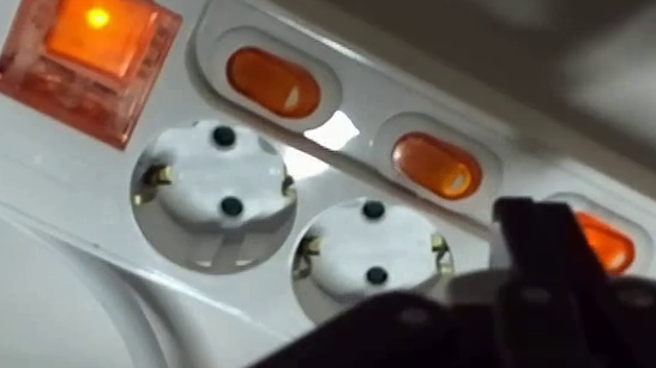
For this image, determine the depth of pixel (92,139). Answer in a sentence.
Relative to the camera, pixel (92,139) sits at a depth of 8.0 inches.
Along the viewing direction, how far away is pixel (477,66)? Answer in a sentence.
Pixel (477,66) appears at a camera distance of 9.0 inches.
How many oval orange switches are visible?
Three
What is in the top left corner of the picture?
A lit square orange switch
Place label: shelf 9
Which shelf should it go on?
Shelf 9
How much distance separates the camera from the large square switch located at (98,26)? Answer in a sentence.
The distance from the camera to the large square switch located at (98,26) comes out to 7.6 inches.
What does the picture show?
A close-up of a white power strip with round sockets and orange switches, with a dark gripper in the foreground.
